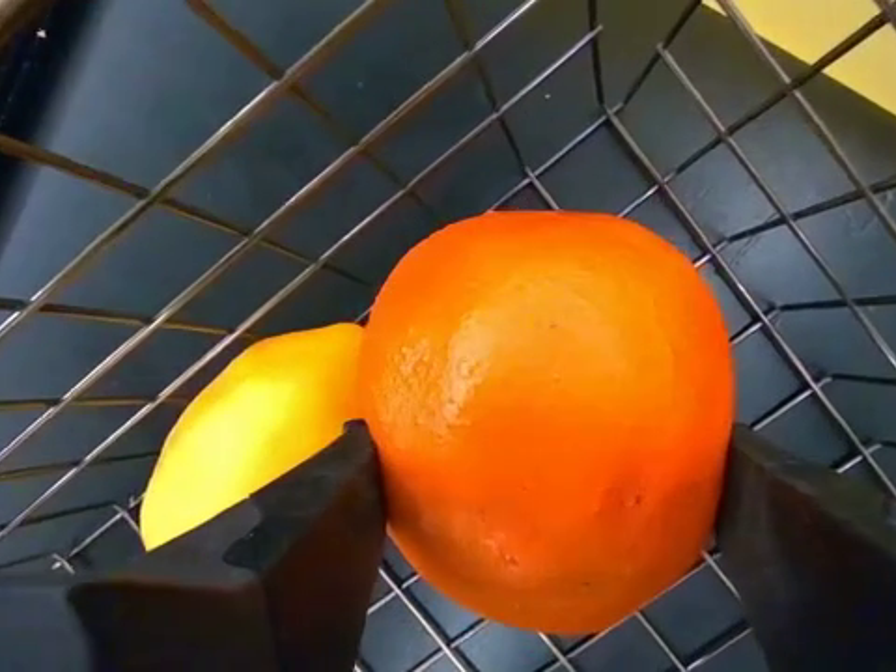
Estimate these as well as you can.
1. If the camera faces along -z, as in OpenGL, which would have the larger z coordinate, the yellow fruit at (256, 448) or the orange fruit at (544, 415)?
the orange fruit
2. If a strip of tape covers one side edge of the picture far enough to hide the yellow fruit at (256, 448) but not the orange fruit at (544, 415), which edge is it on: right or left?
left
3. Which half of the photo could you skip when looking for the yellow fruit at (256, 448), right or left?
right
